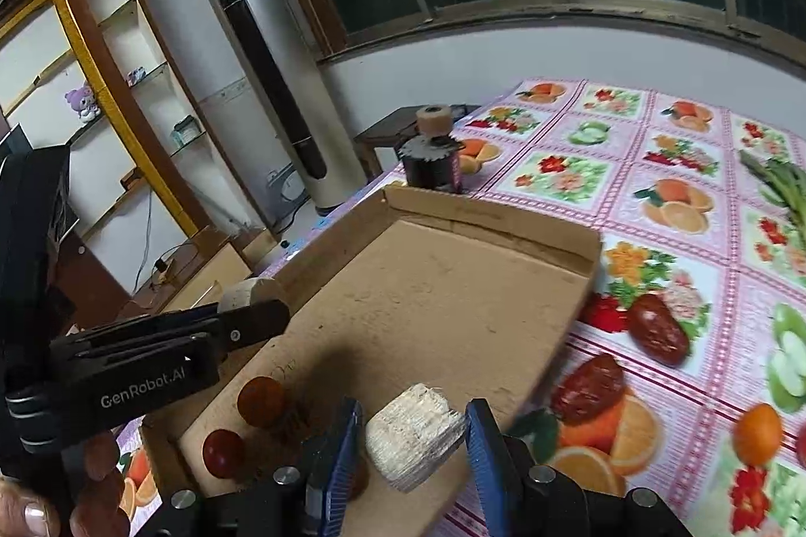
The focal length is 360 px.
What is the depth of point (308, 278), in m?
0.29
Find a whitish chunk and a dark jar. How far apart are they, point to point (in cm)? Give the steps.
Whitish chunk: at (416, 442), depth ≈ 10.2 cm
Dark jar: at (431, 169), depth ≈ 30.6 cm
Difference across the image ≈ 17.4 cm
Depth difference = 30.6 − 10.2 = 20.4 cm
Straight-line distance = √(difference across the image² + depth difference²) = √(17.4² + 20.4²) = 26.8 cm
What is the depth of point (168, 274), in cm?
152.6
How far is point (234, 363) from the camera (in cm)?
25.7
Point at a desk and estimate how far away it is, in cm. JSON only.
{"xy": [690, 278], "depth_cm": 19.5}
